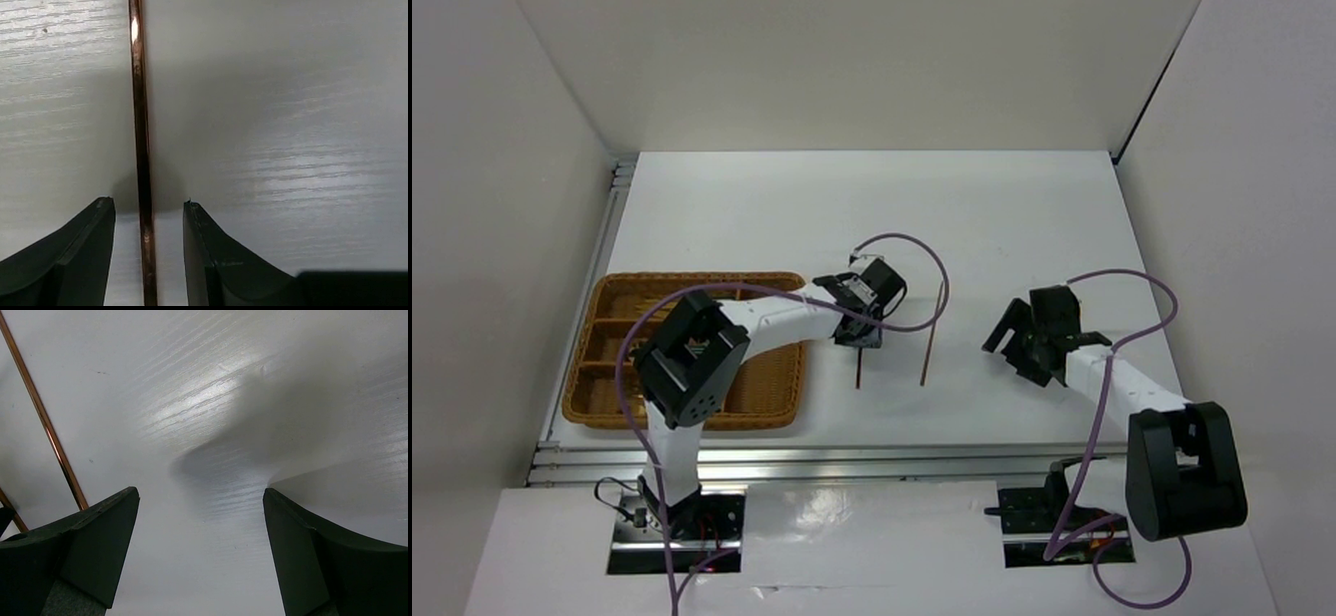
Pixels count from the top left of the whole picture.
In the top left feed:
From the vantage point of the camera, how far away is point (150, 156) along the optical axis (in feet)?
0.49

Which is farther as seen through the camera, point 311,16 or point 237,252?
point 311,16

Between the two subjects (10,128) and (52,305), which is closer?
(52,305)

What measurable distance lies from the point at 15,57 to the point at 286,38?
0.09 m

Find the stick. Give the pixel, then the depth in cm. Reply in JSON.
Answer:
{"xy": [134, 70], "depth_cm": 13.7}

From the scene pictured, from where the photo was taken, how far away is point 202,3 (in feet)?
0.43

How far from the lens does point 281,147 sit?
0.15 m

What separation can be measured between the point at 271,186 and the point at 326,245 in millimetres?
38

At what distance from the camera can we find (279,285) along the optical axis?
7.2 cm

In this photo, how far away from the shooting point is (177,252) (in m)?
0.17

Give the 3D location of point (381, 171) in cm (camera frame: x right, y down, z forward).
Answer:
(6.9, 0.8, 16.3)

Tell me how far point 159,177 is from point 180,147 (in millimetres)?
14

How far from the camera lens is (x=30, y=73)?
13.3 centimetres

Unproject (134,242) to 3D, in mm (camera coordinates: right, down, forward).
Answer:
(-29, 37, 160)

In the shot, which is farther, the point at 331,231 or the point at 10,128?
the point at 331,231

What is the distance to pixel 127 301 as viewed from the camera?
170 millimetres

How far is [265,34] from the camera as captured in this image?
13.9cm

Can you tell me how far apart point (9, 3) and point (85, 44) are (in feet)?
0.09
